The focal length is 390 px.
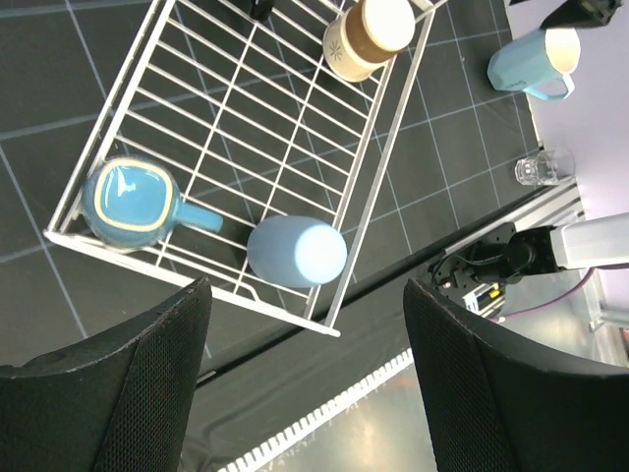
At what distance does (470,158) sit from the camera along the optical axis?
24.77 inches

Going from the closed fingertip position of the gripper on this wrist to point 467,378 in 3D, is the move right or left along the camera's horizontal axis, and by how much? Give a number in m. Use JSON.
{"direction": "right", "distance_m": 0.038}

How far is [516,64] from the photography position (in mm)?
584

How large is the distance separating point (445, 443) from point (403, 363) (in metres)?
0.486

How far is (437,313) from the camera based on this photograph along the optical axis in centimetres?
10.8

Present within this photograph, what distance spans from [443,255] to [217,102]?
1.298 ft

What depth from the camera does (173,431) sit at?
0.347ft

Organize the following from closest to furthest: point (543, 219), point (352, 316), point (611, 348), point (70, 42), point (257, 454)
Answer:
point (70, 42)
point (257, 454)
point (352, 316)
point (543, 219)
point (611, 348)

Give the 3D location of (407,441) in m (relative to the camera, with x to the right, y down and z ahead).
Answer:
(0.135, 0.299, 0.564)

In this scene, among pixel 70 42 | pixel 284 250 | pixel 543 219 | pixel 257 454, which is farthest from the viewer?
pixel 543 219

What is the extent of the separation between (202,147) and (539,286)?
627mm

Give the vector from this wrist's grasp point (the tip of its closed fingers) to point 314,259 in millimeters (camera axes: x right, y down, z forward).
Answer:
(3, 0, 183)

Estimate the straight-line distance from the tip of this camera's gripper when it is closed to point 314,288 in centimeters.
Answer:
30.2

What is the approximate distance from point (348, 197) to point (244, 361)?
23.4 centimetres

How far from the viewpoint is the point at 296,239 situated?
1.085ft

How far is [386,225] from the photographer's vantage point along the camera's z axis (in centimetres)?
55.5

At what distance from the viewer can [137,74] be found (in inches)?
14.17

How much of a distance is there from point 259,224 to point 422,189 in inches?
11.21

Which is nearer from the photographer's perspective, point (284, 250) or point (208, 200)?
point (284, 250)

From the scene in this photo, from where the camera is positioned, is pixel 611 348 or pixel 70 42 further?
pixel 611 348

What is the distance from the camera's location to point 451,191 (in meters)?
0.611

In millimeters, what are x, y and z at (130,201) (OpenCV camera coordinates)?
(-131, -26, 272)

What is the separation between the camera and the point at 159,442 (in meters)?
0.096

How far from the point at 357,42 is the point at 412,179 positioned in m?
0.227

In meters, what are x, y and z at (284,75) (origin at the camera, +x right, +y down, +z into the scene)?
(-0.039, -0.205, 0.485)

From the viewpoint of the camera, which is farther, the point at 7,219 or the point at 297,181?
the point at 297,181

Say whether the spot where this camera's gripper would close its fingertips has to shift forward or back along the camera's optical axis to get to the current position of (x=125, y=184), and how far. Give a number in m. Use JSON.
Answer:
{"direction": "forward", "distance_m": 0.121}
